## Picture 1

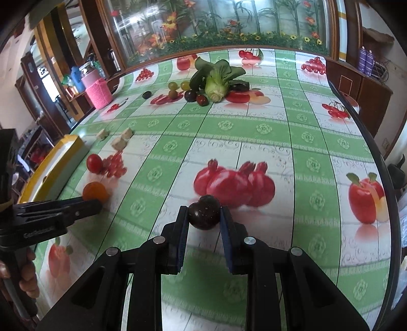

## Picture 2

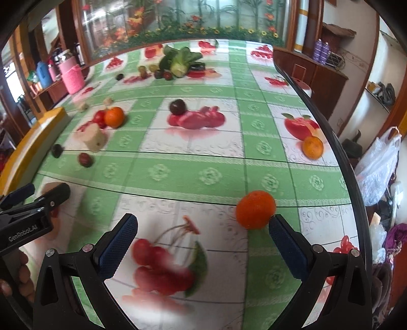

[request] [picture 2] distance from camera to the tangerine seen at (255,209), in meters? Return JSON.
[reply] {"result_m": 0.114}
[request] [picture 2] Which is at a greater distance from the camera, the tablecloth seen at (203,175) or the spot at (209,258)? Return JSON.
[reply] {"result": "tablecloth seen at (203,175)"}
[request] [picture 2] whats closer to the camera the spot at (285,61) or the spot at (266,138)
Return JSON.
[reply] {"result": "spot at (266,138)"}
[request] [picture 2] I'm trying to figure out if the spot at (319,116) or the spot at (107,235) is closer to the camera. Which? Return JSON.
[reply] {"result": "spot at (107,235)"}
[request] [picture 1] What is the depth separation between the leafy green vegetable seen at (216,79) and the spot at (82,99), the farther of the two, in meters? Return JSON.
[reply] {"result_m": 1.236}
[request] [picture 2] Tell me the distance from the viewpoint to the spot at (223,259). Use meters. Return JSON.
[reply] {"result_m": 0.117}
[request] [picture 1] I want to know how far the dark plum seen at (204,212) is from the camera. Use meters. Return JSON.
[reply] {"result_m": 0.112}
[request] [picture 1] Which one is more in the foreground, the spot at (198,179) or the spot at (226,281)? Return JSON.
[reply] {"result": "spot at (226,281)"}
